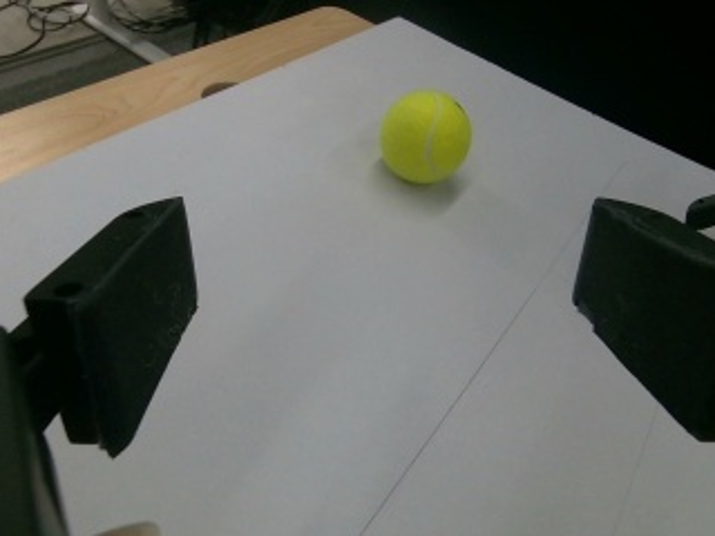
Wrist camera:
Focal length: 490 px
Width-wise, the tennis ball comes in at 6.3 centimetres.
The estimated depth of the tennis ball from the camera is 32.8 centimetres.
